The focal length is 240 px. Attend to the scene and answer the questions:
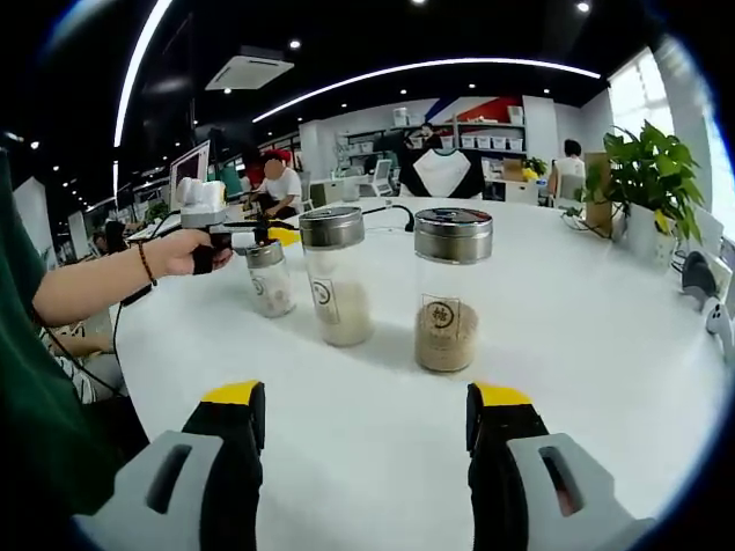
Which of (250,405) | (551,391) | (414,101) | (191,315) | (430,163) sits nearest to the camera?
(250,405)

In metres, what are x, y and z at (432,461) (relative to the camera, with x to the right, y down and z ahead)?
(0.040, 0.113, 0.114)

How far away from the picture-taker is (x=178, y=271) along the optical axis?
26.1cm

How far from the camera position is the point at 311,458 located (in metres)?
0.121

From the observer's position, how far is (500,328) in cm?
22.0

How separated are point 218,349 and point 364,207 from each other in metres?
0.791

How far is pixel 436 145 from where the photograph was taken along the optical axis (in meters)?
4.388

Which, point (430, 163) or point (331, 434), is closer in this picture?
point (331, 434)

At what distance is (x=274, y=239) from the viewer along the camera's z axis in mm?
266

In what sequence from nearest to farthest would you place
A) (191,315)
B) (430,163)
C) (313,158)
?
1. (191,315)
2. (430,163)
3. (313,158)

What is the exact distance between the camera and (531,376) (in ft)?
0.512

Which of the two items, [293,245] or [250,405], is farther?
[293,245]

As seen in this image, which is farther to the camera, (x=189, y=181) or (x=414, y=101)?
(x=414, y=101)

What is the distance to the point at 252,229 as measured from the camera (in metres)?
0.304

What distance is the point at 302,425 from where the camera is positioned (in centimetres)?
14.6

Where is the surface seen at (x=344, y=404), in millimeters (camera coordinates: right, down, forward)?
(-17, 96, 164)

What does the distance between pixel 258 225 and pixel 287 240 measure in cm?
5.0

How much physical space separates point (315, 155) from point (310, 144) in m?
0.339

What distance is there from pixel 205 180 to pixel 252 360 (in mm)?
720

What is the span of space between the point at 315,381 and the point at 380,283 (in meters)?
0.181

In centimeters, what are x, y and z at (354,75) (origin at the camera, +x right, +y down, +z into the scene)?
(-20.7, -337.3, 310.2)

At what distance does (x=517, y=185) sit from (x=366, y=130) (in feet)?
13.271

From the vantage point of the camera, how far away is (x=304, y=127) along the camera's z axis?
5.233 metres
